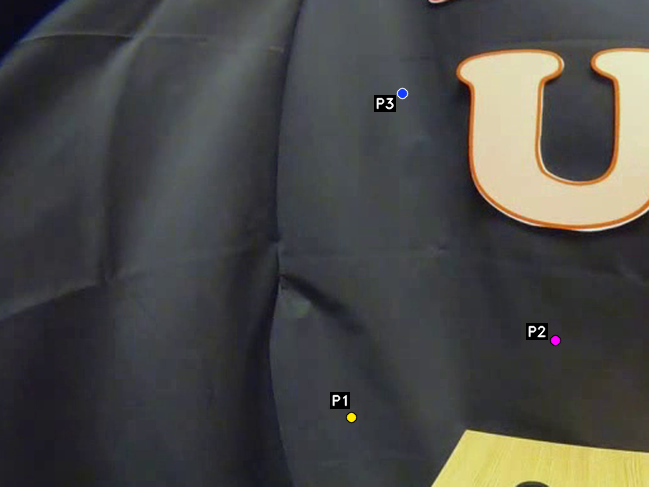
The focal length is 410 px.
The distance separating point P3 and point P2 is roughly 0.476 meters.
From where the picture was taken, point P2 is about 0.464 meters away.
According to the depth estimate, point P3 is 0.583 meters from the camera.
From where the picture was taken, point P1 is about 0.584 meters away.
